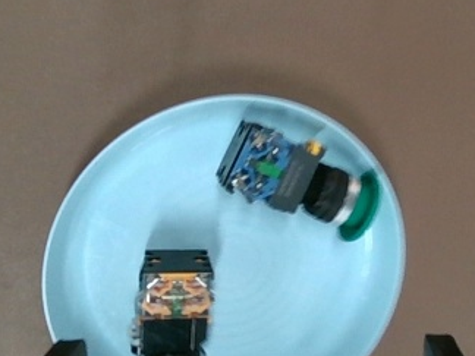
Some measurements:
### Where in the image can you see the orange switch?
[173, 321]

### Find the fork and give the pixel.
No fork in view, so I can't say.

### Are the gripper fingertips closer than 8 centimeters to the blue plate located at [85, 230]?
No.

